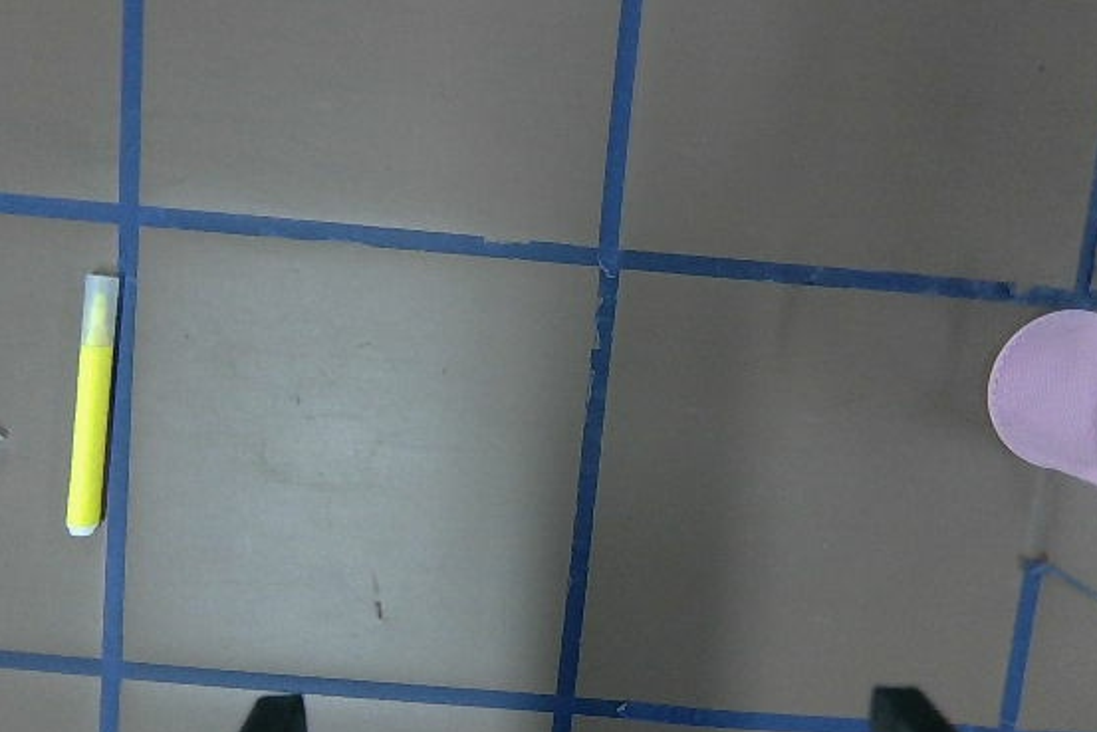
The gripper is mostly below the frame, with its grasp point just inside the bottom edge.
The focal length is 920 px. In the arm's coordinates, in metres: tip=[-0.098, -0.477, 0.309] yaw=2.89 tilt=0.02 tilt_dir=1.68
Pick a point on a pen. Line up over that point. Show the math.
Pen: pixel (84, 500)
Going straight down, the gripper lands at: (530, 412)
Gap right in the image: about -0.229 m
Gap up in the image: about -0.043 m
Image right, in the arm's axes = (cos(yaw), sin(yaw)) = (cos(2.89), sin(2.89)) = (-0.969, 0.249)
Image up, in the arm's axes = (-sin(yaw), cos(yaw)) = (-0.249, -0.969)
Move = gap right * image right + gap up * image up = -0.229 * (-0.969, 0.249) + (-0.043) * (-0.249, -0.969) = (0.233, -0.015) m
Target = tip + move = (-0.098, -0.477) + (0.233, -0.015) = (0.135, -0.492) m
Length of the move = sqrt(0.233^2 + (-0.015)^2) = 0.233 m
Lined up before the move (within 0.02 m)? 0.233 >= 0.02, so no
